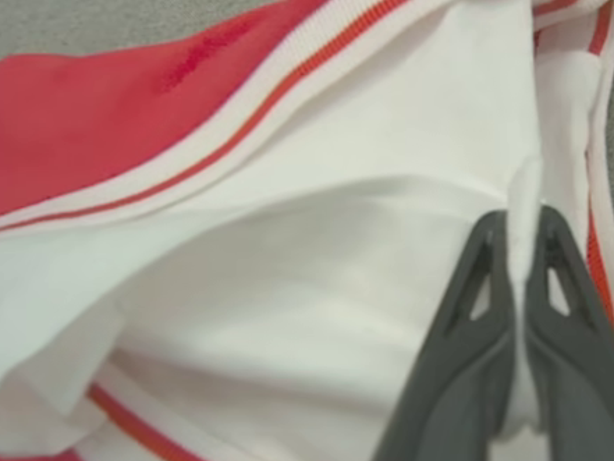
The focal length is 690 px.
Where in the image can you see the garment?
(22, 135)

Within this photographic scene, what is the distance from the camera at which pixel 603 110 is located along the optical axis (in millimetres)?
142

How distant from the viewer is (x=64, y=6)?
28.7cm

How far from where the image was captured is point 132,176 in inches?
6.61

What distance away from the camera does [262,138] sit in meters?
0.141

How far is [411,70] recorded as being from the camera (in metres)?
0.126

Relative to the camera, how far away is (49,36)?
277mm

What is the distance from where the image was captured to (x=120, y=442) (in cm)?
14.3
